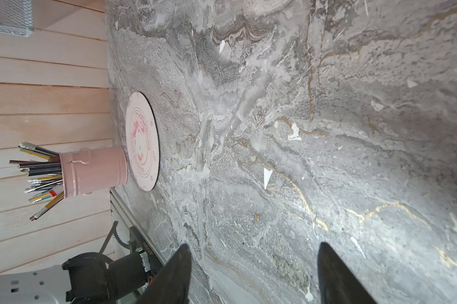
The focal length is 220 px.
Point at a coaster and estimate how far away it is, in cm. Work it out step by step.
Position in the image: (141, 130)
Endpoints: (137, 92), (147, 190)
Apparent size = sqrt((147 - 137)^2 + (190 - 92)^2) = 99 px
Real size ≈ 18.1 cm
Distance = focal length * real size / apparent size = 220 * 18.1 / 99 = 40.2 cm
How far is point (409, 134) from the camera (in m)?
0.119
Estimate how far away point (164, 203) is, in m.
0.374
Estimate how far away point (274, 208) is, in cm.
19.4
